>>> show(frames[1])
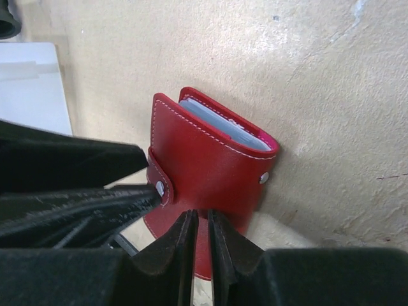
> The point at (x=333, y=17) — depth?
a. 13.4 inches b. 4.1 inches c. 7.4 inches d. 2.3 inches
b. 4.1 inches
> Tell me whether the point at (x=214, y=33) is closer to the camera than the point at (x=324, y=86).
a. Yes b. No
b. No
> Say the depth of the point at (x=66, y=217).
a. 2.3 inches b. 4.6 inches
b. 4.6 inches
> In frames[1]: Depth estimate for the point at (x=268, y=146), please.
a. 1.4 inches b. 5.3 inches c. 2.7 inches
b. 5.3 inches
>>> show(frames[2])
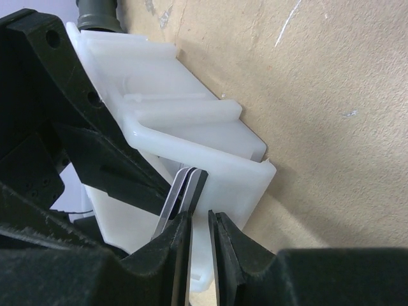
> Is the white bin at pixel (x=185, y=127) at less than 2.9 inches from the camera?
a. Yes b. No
b. No
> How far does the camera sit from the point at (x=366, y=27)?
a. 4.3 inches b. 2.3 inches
a. 4.3 inches
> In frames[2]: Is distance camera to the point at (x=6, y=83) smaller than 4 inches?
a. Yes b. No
b. No
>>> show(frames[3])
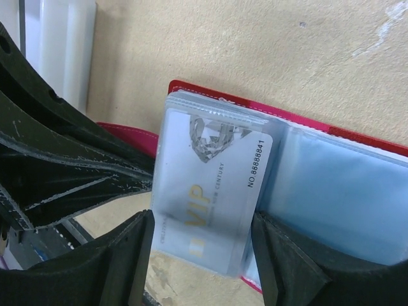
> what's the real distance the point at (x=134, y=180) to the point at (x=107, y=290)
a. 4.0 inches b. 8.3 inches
a. 4.0 inches
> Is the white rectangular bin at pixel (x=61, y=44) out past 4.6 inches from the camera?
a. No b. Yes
b. Yes
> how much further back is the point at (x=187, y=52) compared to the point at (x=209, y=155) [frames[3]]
1.2 inches
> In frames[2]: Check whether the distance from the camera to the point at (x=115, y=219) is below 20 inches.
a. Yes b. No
a. Yes
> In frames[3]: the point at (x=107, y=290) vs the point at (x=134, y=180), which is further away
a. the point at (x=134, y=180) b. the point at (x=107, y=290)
a. the point at (x=134, y=180)
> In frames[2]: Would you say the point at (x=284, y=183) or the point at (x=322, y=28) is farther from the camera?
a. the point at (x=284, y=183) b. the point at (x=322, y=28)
a. the point at (x=284, y=183)
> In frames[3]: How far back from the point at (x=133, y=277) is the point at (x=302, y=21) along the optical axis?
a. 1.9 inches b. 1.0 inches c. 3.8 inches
b. 1.0 inches
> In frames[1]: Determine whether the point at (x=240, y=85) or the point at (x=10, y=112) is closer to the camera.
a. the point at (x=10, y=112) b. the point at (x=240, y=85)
b. the point at (x=240, y=85)
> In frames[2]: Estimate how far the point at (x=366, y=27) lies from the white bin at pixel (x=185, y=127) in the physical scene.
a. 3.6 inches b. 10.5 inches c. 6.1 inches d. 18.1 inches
a. 3.6 inches
